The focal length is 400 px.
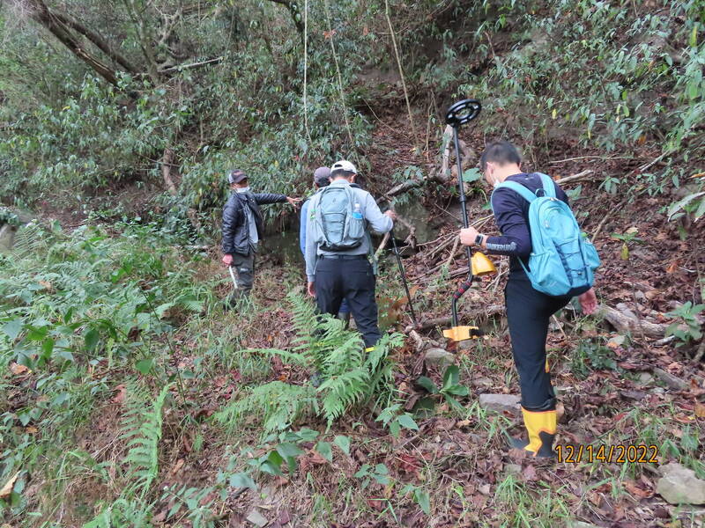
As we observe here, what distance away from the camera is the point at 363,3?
8.09 m

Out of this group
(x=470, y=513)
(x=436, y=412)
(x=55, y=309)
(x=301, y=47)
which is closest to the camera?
(x=470, y=513)

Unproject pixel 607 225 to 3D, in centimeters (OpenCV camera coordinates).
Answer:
(337, -51, 532)

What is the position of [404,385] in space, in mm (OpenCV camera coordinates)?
(474, 1096, 3639)

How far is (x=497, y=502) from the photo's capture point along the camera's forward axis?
266 cm

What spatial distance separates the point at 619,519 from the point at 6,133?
45.6 feet

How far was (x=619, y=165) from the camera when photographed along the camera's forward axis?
5.71 metres

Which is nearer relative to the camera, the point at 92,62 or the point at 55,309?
the point at 55,309

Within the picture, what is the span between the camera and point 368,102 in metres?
9.02

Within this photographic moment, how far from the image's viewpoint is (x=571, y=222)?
2.57 metres

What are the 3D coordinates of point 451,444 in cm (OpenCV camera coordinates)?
(78, 142, 315)

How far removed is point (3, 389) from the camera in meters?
4.50

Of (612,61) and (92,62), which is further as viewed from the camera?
(92,62)

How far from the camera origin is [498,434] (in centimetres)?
314

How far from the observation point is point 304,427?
11.4 ft

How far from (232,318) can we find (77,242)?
3.30 metres

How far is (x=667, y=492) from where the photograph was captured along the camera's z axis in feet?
8.02

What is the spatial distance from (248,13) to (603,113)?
739 cm

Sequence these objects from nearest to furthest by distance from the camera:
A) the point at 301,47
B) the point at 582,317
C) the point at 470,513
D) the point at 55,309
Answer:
the point at 470,513, the point at 582,317, the point at 55,309, the point at 301,47

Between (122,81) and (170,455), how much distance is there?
8452mm

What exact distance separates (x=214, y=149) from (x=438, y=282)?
581cm

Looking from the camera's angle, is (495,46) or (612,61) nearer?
(612,61)

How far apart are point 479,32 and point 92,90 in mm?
7805
